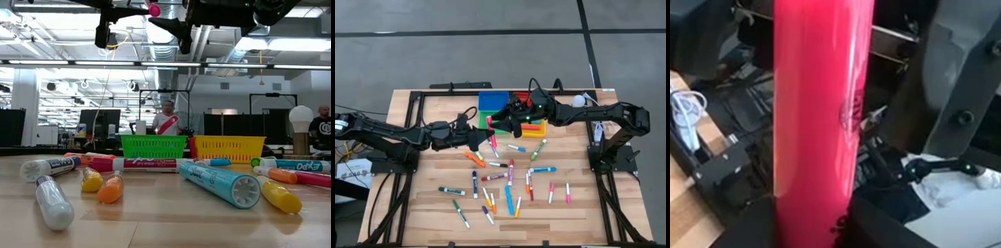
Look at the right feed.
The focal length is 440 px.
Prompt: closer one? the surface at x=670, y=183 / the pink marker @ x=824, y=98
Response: the pink marker @ x=824, y=98

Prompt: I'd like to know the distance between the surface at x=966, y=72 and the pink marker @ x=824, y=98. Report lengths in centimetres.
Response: approximately 7.8 centimetres

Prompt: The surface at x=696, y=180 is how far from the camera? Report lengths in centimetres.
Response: approximately 59.5 centimetres

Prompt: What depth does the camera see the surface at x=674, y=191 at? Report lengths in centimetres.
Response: approximately 56.1 centimetres

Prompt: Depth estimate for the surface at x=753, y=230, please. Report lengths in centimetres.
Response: approximately 8.2 centimetres

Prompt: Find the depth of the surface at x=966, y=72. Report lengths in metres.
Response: approximately 0.148 metres

